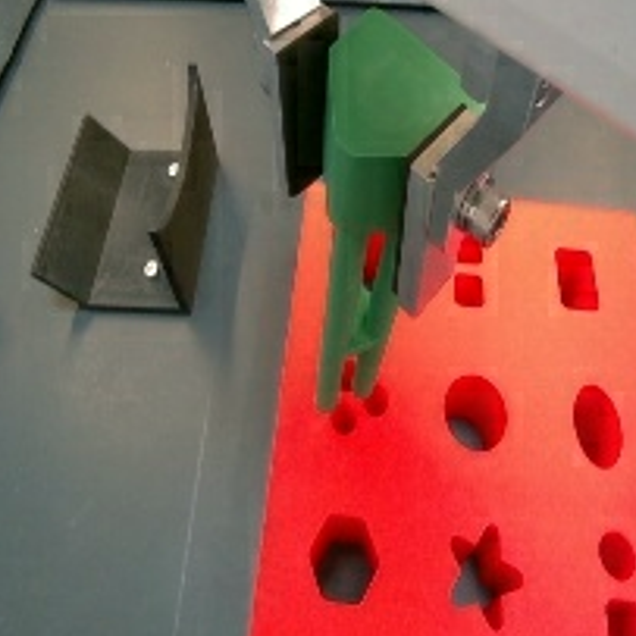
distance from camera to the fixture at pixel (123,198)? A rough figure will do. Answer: 41 cm
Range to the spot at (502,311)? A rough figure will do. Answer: 30 cm
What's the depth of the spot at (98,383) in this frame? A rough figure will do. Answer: 35 cm
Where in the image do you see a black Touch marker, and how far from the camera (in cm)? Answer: no black Touch marker in view
